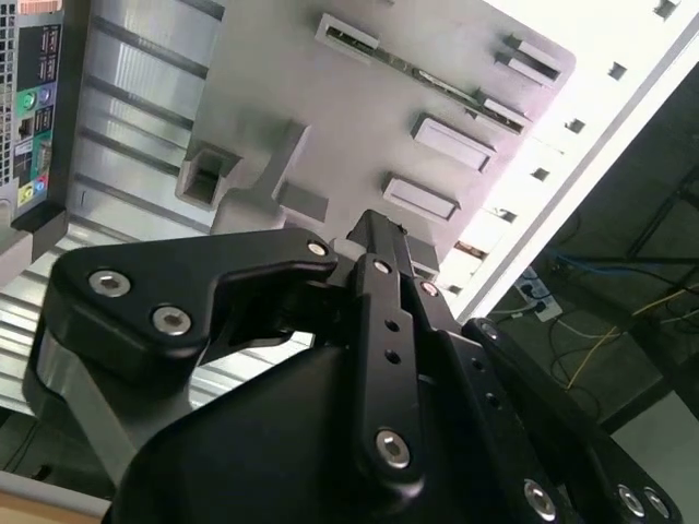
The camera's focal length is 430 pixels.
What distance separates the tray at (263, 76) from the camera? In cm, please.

~28.8 centimeters

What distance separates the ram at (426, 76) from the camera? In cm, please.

~28.0 centimeters

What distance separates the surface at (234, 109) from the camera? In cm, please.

~30.0 centimeters

